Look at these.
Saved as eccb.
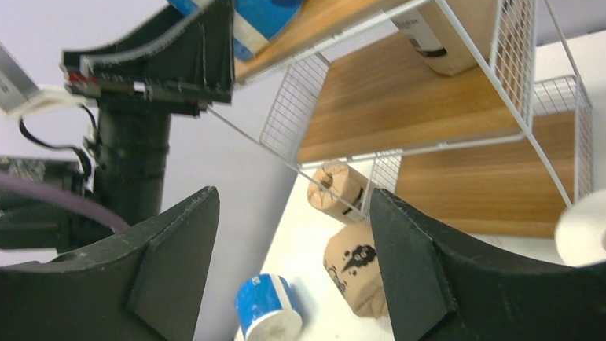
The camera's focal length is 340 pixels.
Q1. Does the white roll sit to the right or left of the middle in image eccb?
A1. right

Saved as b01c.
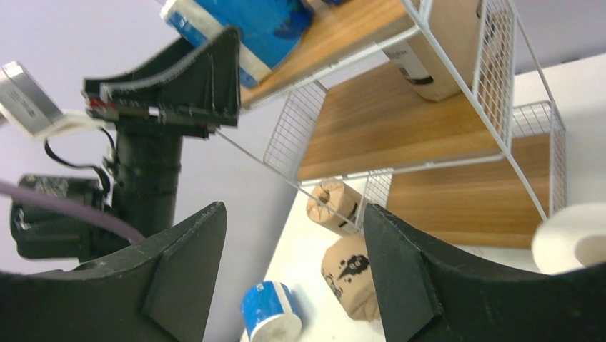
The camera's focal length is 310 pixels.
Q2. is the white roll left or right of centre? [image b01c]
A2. right

